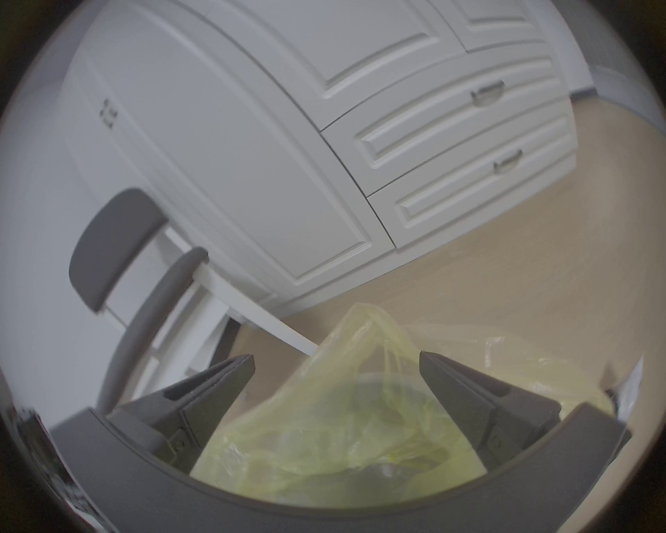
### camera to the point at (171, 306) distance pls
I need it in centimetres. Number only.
17.0

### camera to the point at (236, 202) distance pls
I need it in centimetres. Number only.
43.0

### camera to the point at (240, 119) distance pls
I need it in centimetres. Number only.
30.0

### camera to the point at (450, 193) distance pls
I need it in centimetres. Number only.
39.1

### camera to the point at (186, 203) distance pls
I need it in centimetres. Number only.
42.4

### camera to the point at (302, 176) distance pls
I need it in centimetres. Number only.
39.0

